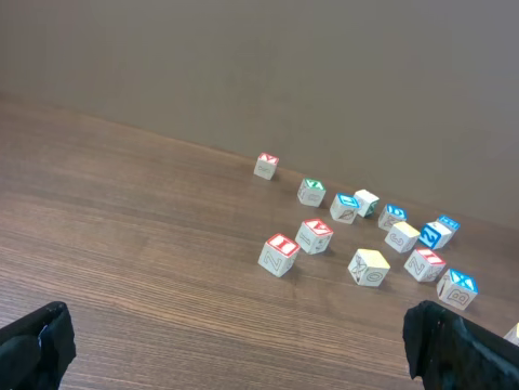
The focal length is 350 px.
Query: To guard the small wooden cube located at (401, 237) against a sideways collision with the red-lettered wooden cube located at (281, 248), on which side of the small wooden cube located at (401, 237) should a bumper go, right or left? Answer in JSON.
Result: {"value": "left"}
Query: If the camera image were flipped horizontally, on which side of the small wooden cube located at (401, 237) would the red-lettered wooden cube located at (281, 248) appear, left or right? Answer in JSON.
Result: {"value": "right"}
